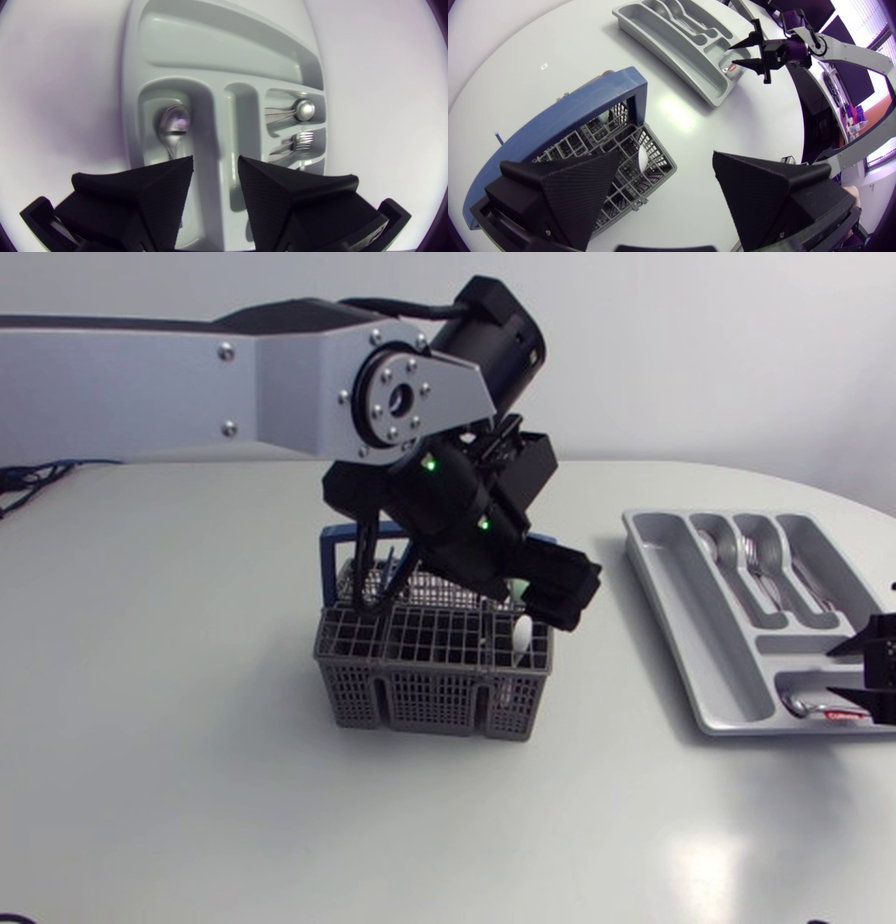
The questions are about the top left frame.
Let me know the depth of the spoon at (171, 126). Answer in a sentence. It's 131 millimetres away.
Find the distance between the spot at pixel (157, 56) and the camera. Answer in a sentence. It's roughly 135 millimetres from the lens.
How far back from the lens is the spot at pixel (251, 168)? Tell me briefly. 99 millimetres, roughly.
What's the length of the vector from the spot at pixel (251, 168) to the spoon at (171, 126)? Tell me briefly. roughly 74 millimetres
Is the spot at pixel (331, 139) more in the foreground than the spot at pixel (184, 32)? True or false? false
